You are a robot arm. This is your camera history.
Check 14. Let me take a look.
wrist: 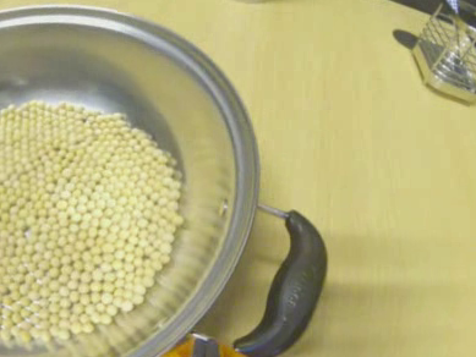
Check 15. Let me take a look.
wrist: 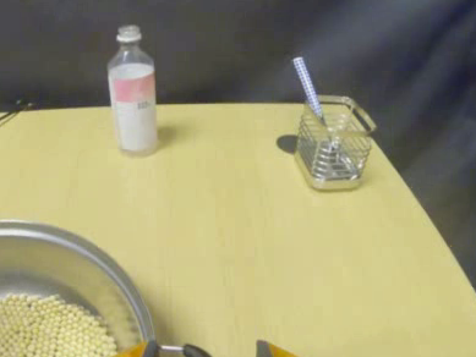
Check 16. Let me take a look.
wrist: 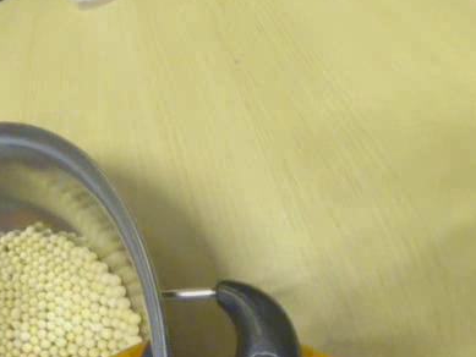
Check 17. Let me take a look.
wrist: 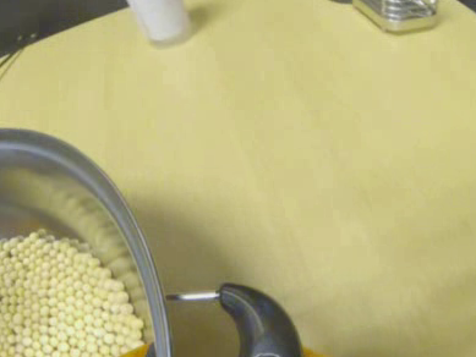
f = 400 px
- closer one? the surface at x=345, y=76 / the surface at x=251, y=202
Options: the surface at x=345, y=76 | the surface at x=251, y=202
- the surface at x=251, y=202
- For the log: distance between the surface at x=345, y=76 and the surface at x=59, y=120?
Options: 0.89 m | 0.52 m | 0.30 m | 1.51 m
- 0.30 m
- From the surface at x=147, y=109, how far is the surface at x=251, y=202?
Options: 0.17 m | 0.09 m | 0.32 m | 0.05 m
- 0.17 m
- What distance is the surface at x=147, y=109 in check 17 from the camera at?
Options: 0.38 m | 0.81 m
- 0.38 m
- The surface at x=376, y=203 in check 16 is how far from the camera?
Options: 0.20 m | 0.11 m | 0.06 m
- 0.20 m
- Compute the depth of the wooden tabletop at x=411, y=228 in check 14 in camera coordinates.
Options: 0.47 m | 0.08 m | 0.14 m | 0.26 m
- 0.26 m
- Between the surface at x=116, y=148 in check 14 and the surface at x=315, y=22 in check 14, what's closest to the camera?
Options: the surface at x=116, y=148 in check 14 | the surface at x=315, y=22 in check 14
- the surface at x=116, y=148 in check 14
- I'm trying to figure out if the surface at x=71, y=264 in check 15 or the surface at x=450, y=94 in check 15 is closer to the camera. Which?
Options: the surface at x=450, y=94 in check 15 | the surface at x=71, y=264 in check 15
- the surface at x=71, y=264 in check 15
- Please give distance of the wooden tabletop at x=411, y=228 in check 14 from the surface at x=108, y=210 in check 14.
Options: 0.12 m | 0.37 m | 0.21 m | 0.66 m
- 0.21 m
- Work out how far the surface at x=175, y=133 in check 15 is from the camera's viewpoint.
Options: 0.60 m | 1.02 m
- 0.60 m
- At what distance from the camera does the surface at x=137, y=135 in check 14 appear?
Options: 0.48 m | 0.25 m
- 0.25 m
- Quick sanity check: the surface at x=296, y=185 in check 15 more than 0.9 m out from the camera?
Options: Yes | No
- No
